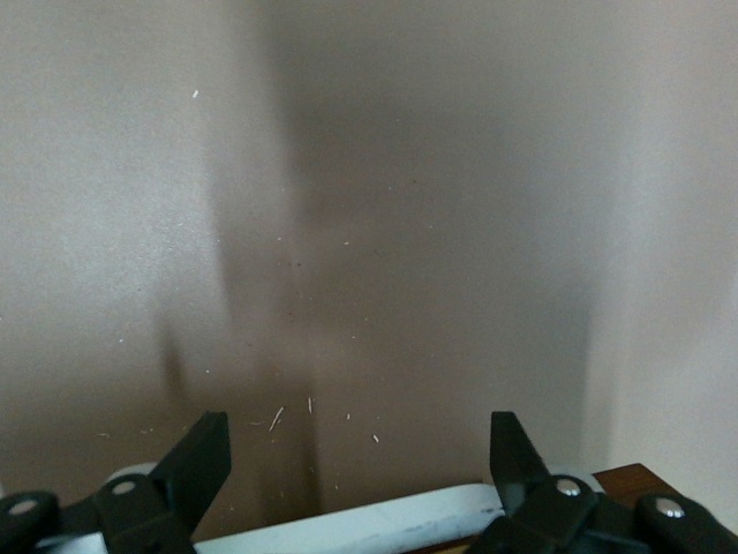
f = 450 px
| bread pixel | no bread in view |
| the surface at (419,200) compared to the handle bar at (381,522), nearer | the handle bar at (381,522) |
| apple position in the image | no apple in this image |
